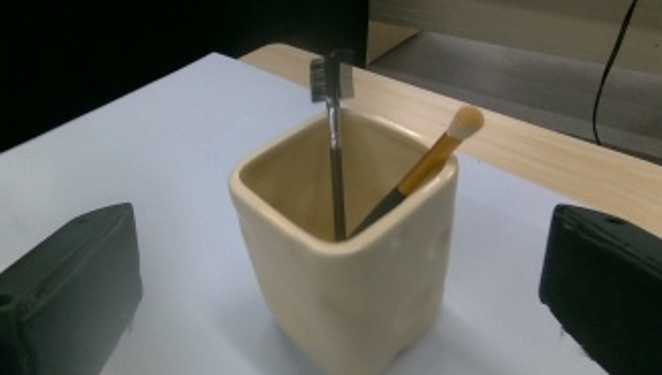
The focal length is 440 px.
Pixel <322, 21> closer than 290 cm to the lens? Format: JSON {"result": true}
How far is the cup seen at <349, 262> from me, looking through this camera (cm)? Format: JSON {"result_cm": 16.0}
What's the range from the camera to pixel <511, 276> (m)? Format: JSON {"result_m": 0.273}
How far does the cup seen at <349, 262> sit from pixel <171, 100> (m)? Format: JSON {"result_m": 0.405}
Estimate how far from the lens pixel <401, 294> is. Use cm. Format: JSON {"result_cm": 19.4}
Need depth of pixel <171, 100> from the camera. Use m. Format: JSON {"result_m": 0.494}
